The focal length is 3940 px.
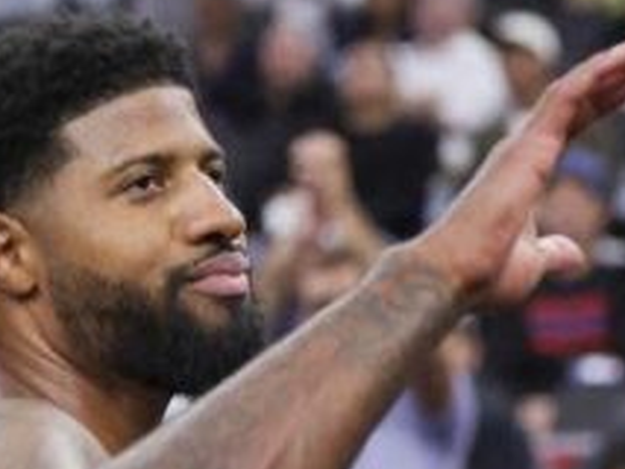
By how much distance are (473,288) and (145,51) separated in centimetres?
92

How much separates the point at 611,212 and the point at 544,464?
1824 mm

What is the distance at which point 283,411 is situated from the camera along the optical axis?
3387 mm

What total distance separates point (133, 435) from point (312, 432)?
0.89 m

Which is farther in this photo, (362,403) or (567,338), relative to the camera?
(567,338)

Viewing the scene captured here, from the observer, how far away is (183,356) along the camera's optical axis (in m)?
4.11

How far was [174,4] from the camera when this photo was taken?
18.5 metres

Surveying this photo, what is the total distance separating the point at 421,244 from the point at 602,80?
214 millimetres

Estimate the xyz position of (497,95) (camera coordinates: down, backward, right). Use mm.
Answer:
(-474, -13445, 627)

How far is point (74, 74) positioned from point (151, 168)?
0.15 m

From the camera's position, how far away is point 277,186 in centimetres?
1306

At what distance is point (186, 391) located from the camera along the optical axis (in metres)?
4.12

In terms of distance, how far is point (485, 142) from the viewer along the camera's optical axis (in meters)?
13.2

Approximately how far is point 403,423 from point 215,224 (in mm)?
4706

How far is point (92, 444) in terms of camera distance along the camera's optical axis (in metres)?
3.78

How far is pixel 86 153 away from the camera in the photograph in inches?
164

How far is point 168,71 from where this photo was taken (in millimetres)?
4257

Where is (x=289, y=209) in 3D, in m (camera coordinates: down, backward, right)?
(-0.08, -12.14, -0.07)

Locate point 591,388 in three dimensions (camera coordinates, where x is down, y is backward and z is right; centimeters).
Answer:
(44, -1135, 79)
